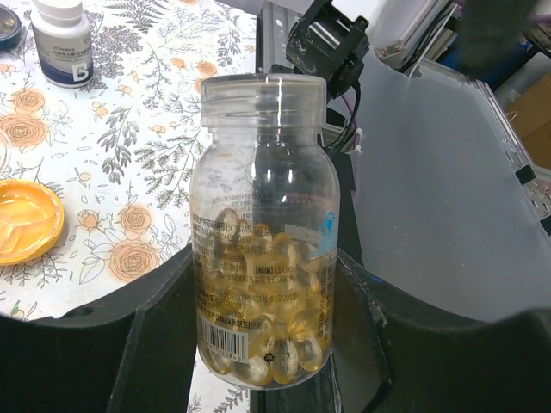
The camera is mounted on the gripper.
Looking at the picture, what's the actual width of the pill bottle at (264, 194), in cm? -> 5
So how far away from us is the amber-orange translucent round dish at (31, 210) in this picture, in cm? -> 28
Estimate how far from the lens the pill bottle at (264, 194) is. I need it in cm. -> 10
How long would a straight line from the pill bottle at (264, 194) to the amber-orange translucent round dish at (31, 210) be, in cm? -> 27
